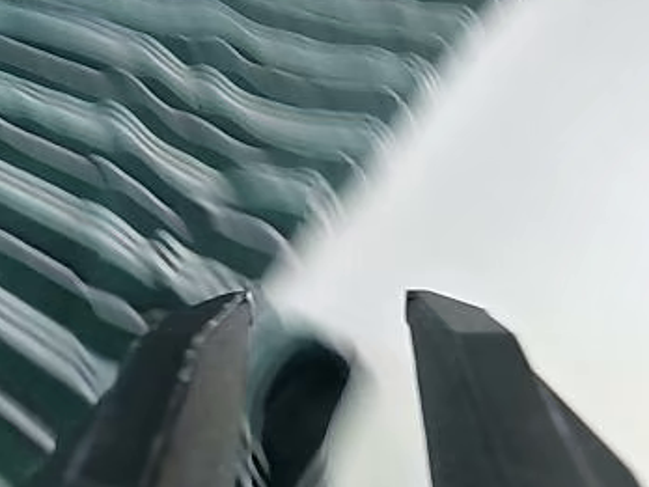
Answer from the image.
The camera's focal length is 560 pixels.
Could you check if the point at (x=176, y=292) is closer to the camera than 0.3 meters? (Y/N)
Y.
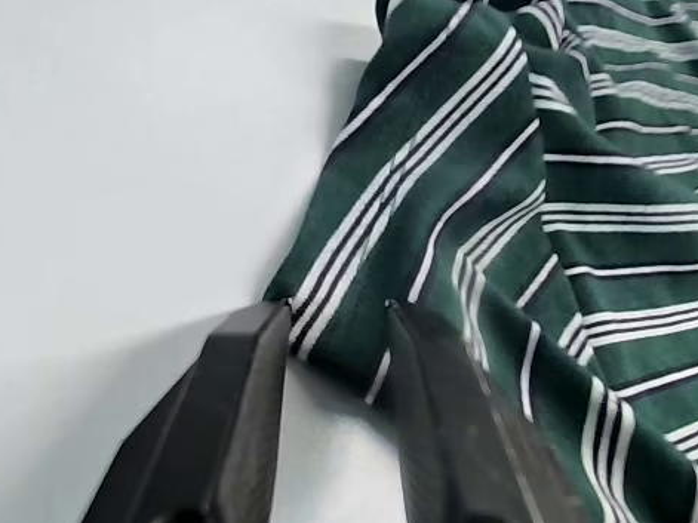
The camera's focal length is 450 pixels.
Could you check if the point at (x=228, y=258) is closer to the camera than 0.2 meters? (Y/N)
Y.
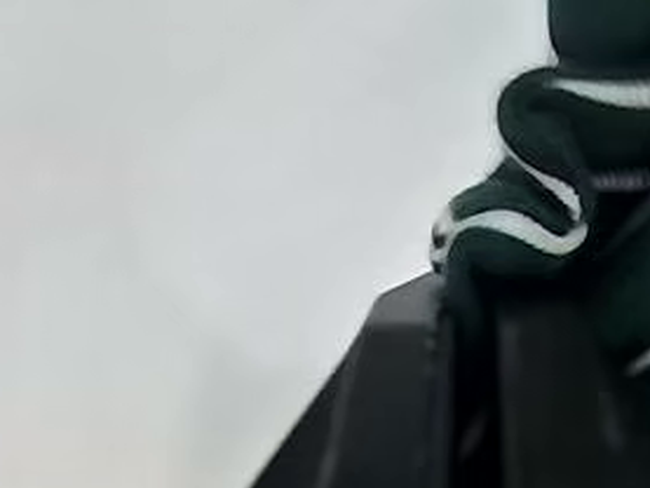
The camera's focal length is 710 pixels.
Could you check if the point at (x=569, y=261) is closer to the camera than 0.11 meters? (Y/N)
Y.
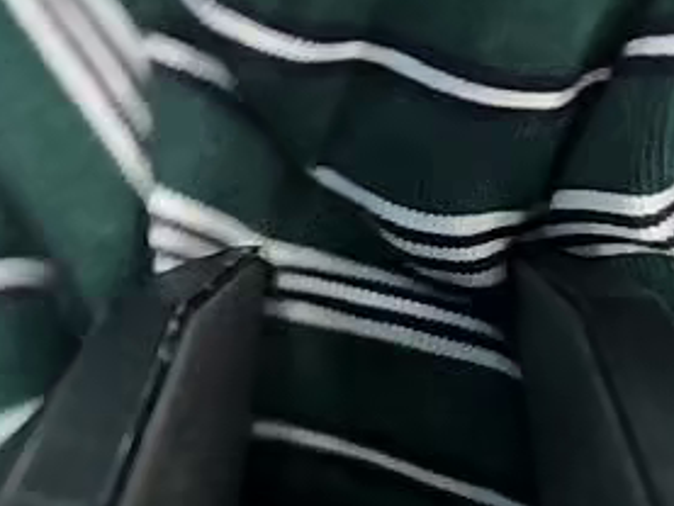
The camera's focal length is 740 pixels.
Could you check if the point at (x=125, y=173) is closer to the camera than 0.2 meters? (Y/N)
Y.
